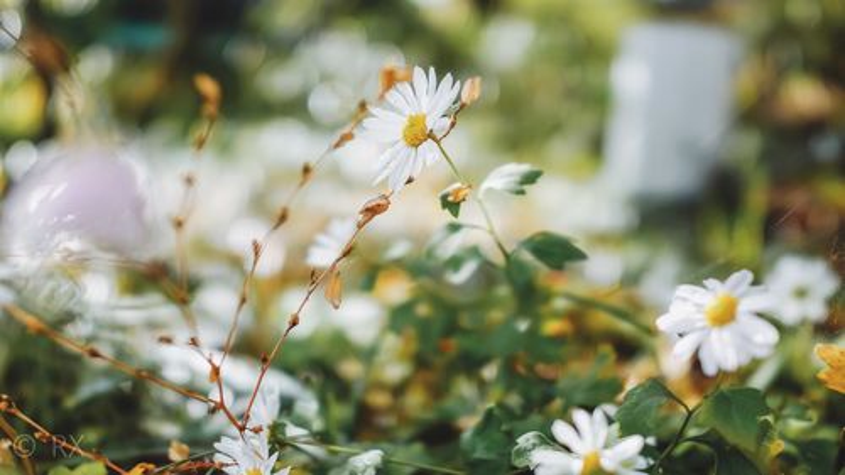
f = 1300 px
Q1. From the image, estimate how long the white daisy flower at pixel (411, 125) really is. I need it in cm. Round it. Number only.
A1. 5

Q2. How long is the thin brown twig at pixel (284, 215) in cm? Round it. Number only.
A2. 13

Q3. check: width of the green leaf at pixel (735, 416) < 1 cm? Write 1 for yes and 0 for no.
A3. 0

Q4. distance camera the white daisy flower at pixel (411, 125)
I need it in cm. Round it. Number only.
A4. 51

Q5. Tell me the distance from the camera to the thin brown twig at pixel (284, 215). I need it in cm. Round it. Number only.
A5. 55

